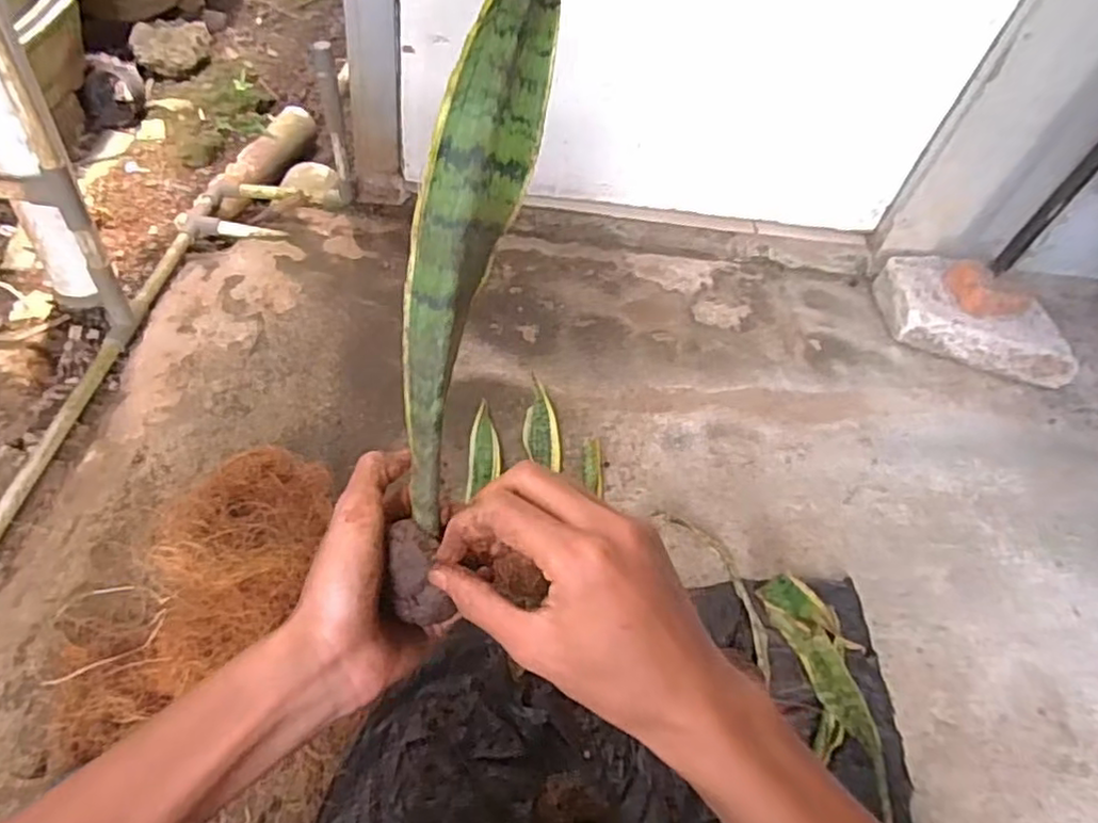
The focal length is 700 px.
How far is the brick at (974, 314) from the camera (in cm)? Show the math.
Endpoints: (871, 290), (1077, 358)
Physical size ≈ 32.6 cm
Size in pixels = √((1077 - 871)² + (358 - 290)²) = 217 px
Depth = focal length · physical size / size in pixels = 700 · 32.6 / 217 = 105.2 cm
